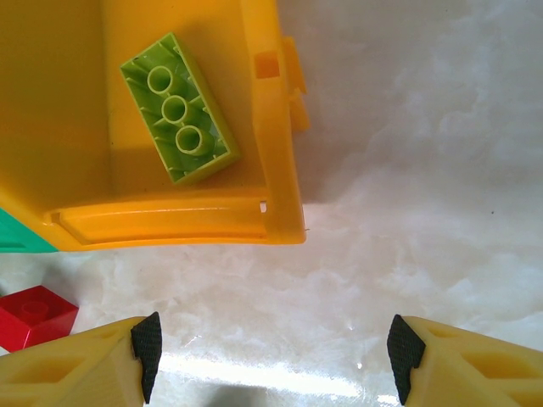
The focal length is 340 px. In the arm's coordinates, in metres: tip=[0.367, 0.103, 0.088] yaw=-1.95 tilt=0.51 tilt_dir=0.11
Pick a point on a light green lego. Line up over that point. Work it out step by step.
Light green lego: pixel (178, 108)
Where the gripper would land: (311, 275)
Gap right in the image ≈ -0.060 m
Gap up in the image ≈ 0.082 m
Image right, in the arm's axes = (cos(yaw), sin(yaw)) = (cos(-1.95), sin(-1.95)) = (-0.370, -0.929)
Image up, in the arm's axes = (-sin(yaw), cos(yaw)) = (0.929, -0.370)
Move = gap right × image right + gap up × image up = -0.060 × (-0.370, -0.929) + 0.082 × (0.929, -0.370) = (0.098, 0.025) m
New position = tip + move = (0.367, 0.103) + (0.098, 0.025) = (0.465, 0.128) m
Length of the move = √(0.098² + 0.025²) = 0.101 m
Lined up already (within 0.02 m)? 0.101 ≥ 0.02, so no
